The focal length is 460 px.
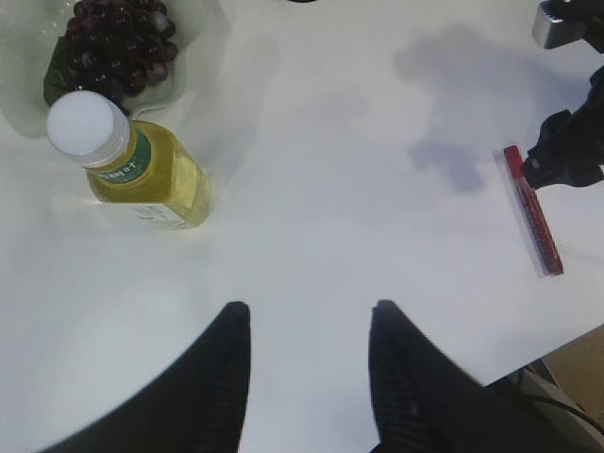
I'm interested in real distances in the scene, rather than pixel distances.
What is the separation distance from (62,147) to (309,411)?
307mm

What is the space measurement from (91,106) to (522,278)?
0.395 metres

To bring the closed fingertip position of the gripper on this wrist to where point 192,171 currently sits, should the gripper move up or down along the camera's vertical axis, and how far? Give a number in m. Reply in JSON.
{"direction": "up", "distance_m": 0.065}

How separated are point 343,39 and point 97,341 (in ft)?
1.267

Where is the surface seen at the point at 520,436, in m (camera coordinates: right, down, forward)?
(0.030, 0.031, 0.065)

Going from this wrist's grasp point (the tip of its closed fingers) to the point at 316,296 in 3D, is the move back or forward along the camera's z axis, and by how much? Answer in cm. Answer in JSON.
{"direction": "forward", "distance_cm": 32.2}

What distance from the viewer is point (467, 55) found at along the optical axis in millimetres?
486

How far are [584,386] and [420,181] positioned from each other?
0.951 meters

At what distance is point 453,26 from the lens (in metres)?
0.492

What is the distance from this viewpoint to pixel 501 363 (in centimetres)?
43.1

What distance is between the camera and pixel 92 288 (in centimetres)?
44.5

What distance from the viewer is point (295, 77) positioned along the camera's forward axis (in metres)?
0.483

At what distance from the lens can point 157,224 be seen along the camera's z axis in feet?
1.489

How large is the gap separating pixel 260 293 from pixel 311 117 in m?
0.184

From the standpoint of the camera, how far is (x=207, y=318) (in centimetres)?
43.9

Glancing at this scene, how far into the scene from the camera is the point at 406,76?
482 millimetres

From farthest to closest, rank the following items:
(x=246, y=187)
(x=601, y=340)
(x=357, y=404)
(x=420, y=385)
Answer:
(x=601, y=340)
(x=246, y=187)
(x=357, y=404)
(x=420, y=385)

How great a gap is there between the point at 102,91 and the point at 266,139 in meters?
0.159

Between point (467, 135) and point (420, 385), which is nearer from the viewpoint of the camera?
point (420, 385)

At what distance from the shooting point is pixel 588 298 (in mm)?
441

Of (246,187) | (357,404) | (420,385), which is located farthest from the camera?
(246,187)

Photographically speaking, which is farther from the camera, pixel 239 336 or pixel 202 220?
pixel 202 220

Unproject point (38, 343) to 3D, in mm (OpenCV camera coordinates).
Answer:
(-246, 124, 436)

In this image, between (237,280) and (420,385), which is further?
(237,280)

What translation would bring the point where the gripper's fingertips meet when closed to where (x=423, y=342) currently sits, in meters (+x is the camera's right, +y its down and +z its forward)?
(0.023, -0.005, -0.025)

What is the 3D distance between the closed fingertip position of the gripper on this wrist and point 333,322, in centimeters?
32.7

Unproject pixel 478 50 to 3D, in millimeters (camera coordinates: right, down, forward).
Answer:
(183, -167, 487)
